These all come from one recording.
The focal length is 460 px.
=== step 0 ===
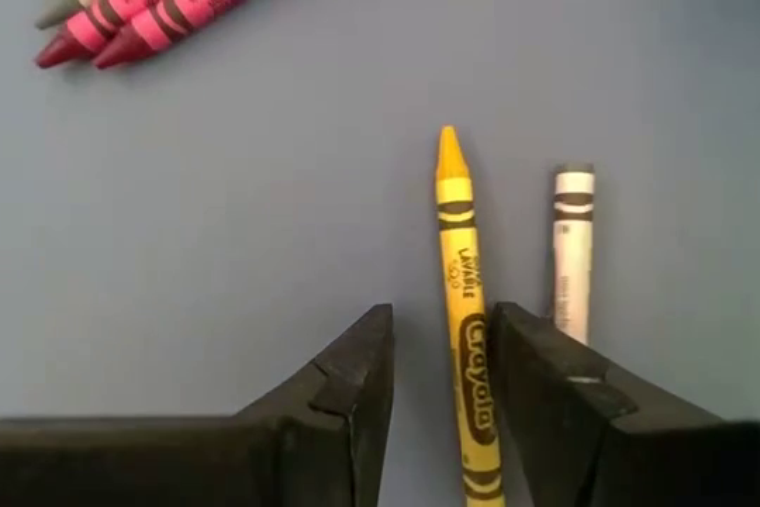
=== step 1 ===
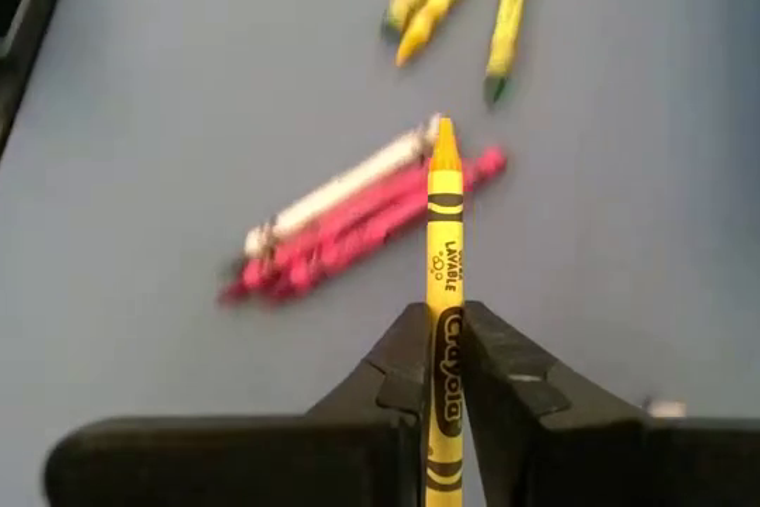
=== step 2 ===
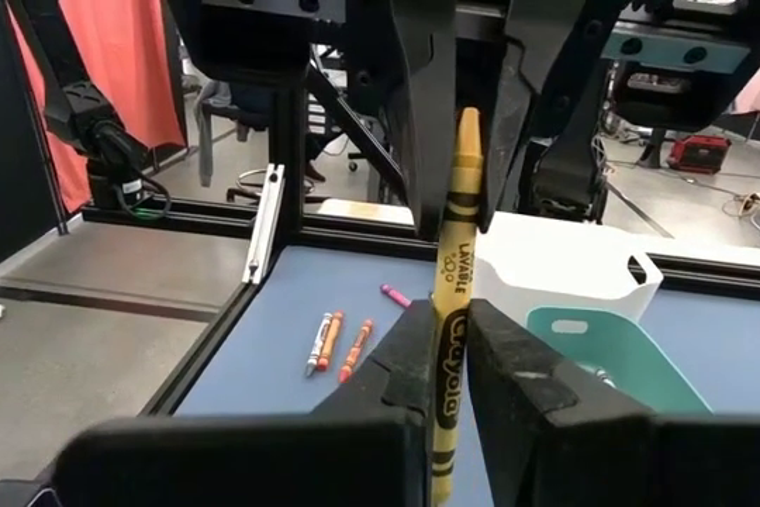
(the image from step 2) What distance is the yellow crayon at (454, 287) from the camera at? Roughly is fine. 4 inches
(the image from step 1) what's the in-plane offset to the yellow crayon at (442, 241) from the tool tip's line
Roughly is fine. 0 inches to the left and 1 inch up
